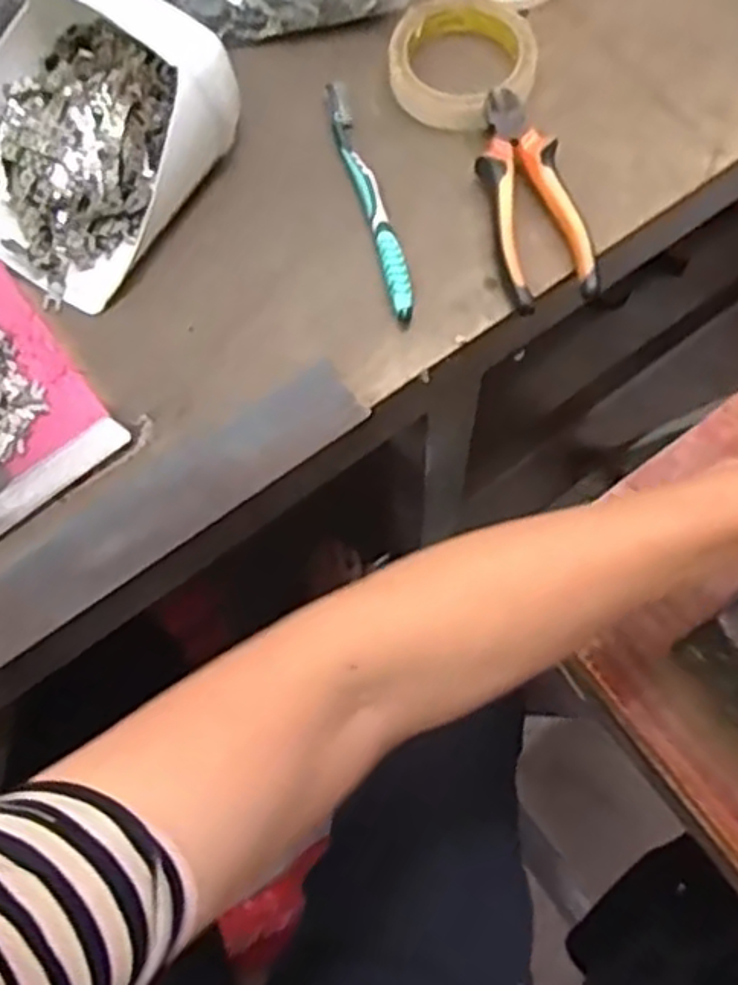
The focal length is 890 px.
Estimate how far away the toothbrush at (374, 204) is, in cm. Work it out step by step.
Edges: (328, 84), (410, 322)
True size across the line of sight ≈ 16.2 cm
Size in the image = √((410 - 328)² + (322 - 84)²) = 252 px
Depth = focal length · true size / size in the image = 890 · 16.2 / 252 = 57.2 cm
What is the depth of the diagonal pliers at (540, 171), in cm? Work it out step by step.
Edges: (495, 88), (590, 299)
True size across the line of sight ≈ 14.6 cm
Size in the image = √((590 - 495)² + (299 - 88)²) = 231 px
Depth = focal length · true size / size in the image = 890 · 14.6 / 231 = 56.3 cm
